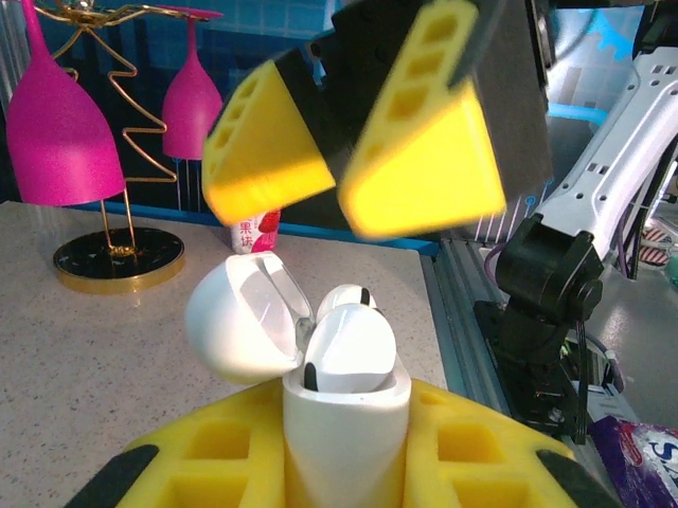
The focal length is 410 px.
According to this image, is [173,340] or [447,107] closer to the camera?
[447,107]

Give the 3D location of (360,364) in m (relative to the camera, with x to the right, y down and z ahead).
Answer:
(0.003, 0.018, 0.066)

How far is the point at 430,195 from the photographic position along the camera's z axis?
0.318 ft

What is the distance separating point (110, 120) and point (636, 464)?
0.817 m

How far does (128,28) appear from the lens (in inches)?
24.73

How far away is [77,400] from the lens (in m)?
0.344

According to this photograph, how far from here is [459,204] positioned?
3.90 inches

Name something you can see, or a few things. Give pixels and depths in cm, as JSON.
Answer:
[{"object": "lid", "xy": [238, 318], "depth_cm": 5.9}, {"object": "charging case", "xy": [343, 429], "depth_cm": 5.9}]

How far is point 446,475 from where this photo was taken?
5.5 cm

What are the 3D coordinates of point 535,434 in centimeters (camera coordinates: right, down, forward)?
(3.2, 2.9, 6.6)

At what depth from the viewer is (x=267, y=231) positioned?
0.595m

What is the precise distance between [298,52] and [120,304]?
40.8 centimetres

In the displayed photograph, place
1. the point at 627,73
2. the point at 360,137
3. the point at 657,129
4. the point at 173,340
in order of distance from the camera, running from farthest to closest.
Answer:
the point at 627,73, the point at 173,340, the point at 657,129, the point at 360,137

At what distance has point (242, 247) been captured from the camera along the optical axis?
23.46 inches

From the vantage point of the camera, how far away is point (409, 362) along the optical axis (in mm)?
427

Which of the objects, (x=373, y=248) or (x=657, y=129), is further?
(x=373, y=248)

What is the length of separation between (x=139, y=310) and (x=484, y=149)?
0.458m

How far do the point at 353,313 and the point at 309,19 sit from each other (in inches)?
25.43
